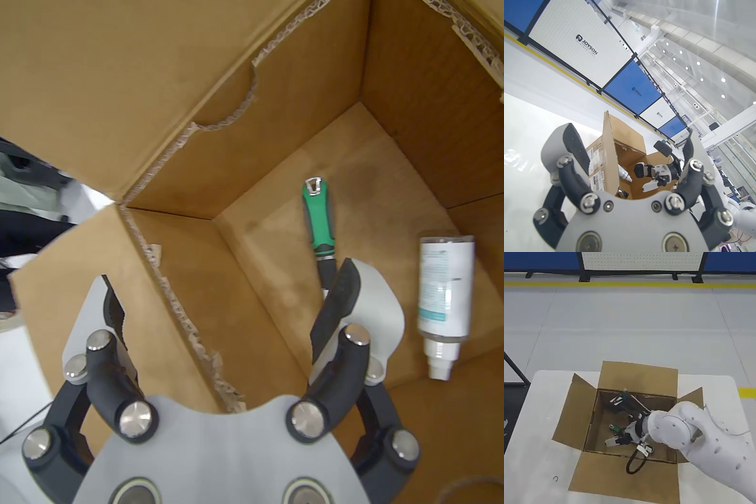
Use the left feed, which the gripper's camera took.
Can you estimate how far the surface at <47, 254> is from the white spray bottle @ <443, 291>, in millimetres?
345 mm
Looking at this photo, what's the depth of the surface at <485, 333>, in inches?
8.9 in
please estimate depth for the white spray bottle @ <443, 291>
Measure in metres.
0.205 m
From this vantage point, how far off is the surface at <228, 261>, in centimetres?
29.2 cm
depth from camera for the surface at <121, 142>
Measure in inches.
5.9 in
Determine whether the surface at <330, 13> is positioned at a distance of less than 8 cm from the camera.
No
